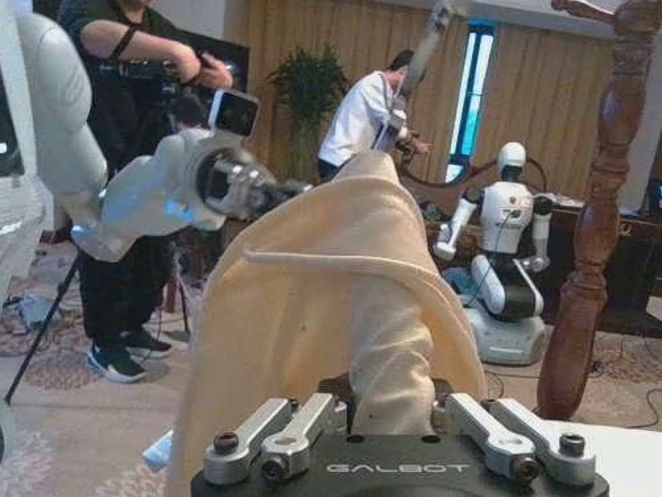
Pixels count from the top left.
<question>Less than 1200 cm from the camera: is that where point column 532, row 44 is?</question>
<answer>yes</answer>
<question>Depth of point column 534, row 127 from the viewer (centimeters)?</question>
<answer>Depth: 516 cm.</answer>
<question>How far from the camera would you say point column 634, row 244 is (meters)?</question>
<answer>I'd say 3.56 m.</answer>
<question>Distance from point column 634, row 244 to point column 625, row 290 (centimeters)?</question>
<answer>Close to 36 cm.</answer>
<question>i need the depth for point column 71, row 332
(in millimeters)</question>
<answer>2424 mm.</answer>
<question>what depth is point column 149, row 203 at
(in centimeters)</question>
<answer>Somewhere near 64 cm.</answer>
